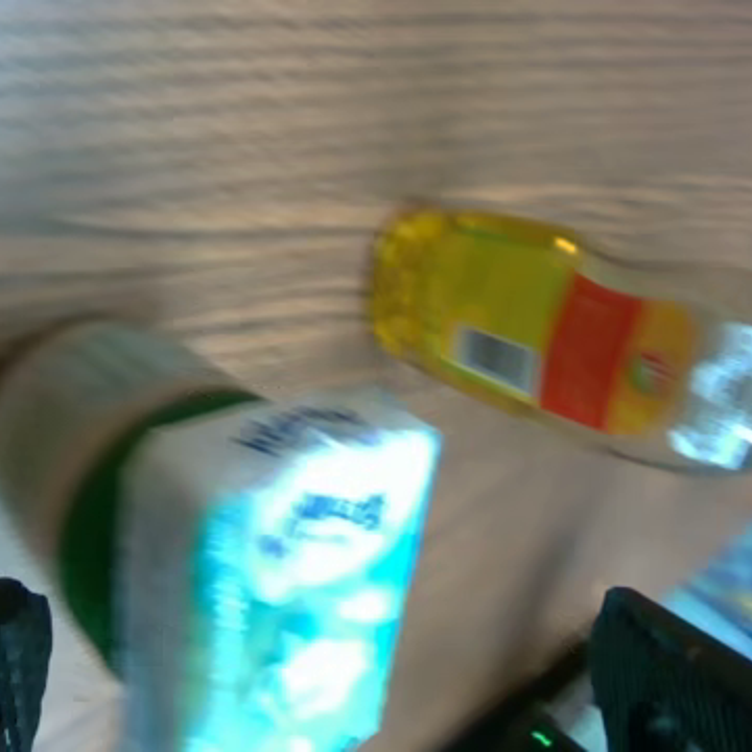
Estimate the left/right move needed to align the gripper with the bottle located at 656,356.
Options: right 3.7 in | left 3.7 in
right 3.7 in
What is the forward (approach-axis) distance from the jaw tips to the bottle located at 656,356?
Options: 3.7 in | 2.0 in
3.7 in
